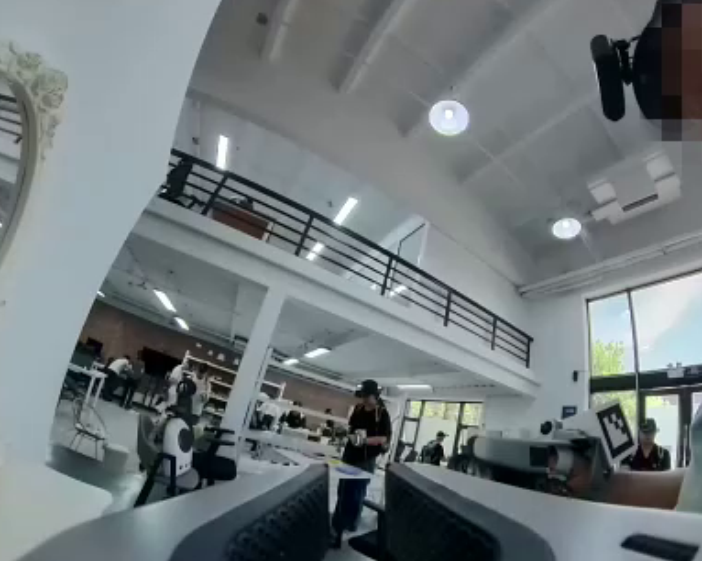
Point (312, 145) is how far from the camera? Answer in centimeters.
About 410.6 cm from the camera.
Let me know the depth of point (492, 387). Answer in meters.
The depth is 4.741 m.
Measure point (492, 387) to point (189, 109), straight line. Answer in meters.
Just about 7.583 m.
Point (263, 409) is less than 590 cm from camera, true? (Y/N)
Y.
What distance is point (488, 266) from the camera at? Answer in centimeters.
Roughly 531.7 cm.
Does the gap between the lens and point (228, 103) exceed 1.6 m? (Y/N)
Y.
